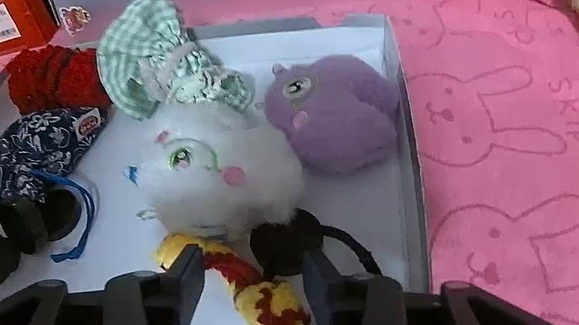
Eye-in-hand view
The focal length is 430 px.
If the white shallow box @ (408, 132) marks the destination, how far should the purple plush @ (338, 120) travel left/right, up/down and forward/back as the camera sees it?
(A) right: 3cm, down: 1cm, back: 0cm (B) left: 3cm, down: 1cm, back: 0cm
(A)
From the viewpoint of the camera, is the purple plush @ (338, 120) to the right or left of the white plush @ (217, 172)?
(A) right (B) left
(A)
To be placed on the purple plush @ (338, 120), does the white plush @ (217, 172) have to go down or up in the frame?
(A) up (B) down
(A)
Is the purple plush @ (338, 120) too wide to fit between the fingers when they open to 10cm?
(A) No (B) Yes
(A)
